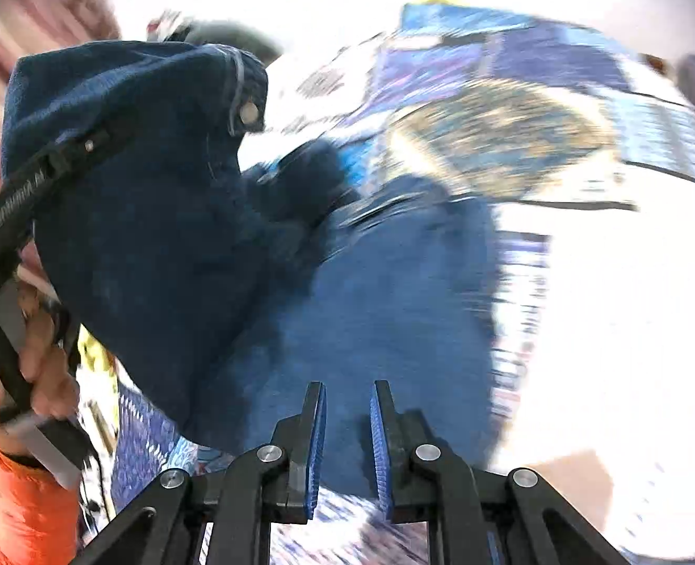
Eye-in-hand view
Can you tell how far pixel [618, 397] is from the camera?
About 12.6 centimeters
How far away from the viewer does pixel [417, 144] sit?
About 28.8 centimeters
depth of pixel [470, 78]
About 30.6 centimeters
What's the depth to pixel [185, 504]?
About 5.4 centimeters
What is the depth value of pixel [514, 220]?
About 22.0 centimeters
